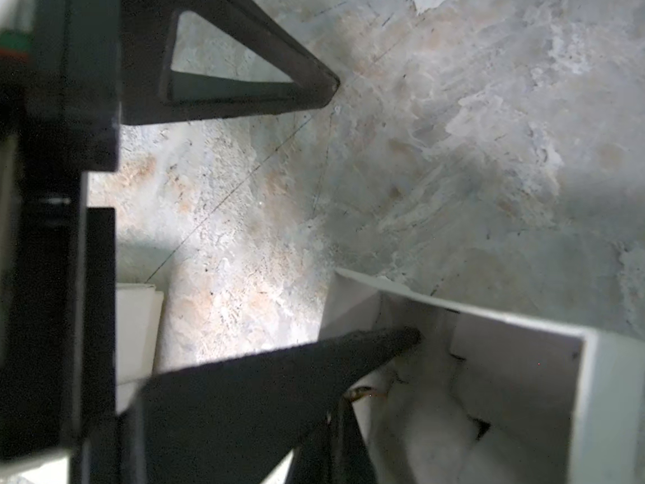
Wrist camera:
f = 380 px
[request] In this image, which is closer: the spot at (x=317, y=103) or the spot at (x=317, y=464)?
[reply] The spot at (x=317, y=464).
[request] How far does the spot at (x=5, y=158) lie from the point of view of this shot?
[reply] 6.0 cm.
[request] Can you tell how far the spot at (x=405, y=240) is from the camera?
[reply] 14.7 cm.
[request] From this vantage point, how far off is the spot at (x=316, y=120)?
[reply] 16.4 cm.
[request] Estimate the true distance between the spot at (x=317, y=103) and the spot at (x=316, y=120).
[reply] 1.8 cm.
[request] what depth is the spot at (x=141, y=191) at
[reply] 19.7 cm.
[request] How much distance separates the camera from the spot at (x=171, y=330)?
[reply] 18.3 cm.
